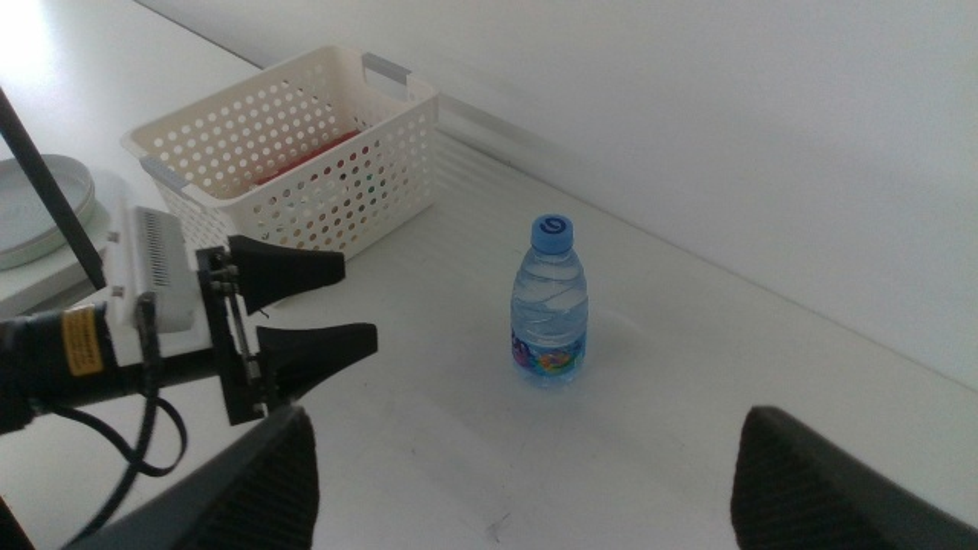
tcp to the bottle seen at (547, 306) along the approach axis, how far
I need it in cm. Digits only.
38.5
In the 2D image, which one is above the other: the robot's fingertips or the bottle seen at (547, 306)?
the bottle seen at (547, 306)
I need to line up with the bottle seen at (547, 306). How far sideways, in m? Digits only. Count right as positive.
0.037
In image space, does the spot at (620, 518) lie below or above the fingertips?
below
